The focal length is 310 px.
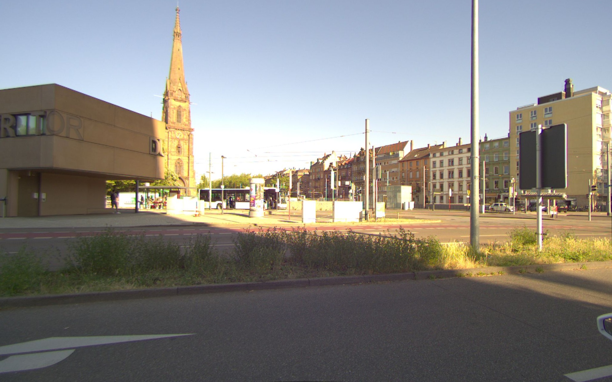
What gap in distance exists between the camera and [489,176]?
3140 inches

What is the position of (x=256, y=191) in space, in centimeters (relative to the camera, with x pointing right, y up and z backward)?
(-380, 11, -2302)

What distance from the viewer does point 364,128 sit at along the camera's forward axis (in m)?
23.1

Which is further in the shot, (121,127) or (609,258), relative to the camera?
(121,127)

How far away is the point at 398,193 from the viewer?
183ft

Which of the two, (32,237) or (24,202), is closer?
(32,237)

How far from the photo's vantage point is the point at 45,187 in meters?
21.0

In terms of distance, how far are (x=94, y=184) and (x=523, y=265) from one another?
1116 inches

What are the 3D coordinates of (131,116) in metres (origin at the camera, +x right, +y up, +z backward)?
(-13.20, 5.51, -23.44)

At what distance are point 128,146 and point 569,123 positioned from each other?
8020cm

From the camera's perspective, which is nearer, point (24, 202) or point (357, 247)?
point (357, 247)

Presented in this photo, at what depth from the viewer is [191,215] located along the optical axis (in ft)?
75.8

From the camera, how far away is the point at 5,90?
62.2 feet

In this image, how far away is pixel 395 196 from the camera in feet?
184

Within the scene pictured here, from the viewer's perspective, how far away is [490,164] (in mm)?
79641

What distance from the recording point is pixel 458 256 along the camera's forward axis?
659cm

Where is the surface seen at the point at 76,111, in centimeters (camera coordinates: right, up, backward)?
(-1430, 486, -1933)

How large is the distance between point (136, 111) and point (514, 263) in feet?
84.0

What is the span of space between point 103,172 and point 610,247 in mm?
26111

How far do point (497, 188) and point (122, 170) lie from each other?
8200 centimetres

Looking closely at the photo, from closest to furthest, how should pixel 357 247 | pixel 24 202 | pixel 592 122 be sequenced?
pixel 357 247 < pixel 24 202 < pixel 592 122

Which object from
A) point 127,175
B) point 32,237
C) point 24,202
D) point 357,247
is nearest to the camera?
point 357,247

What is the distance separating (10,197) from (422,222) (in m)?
25.0
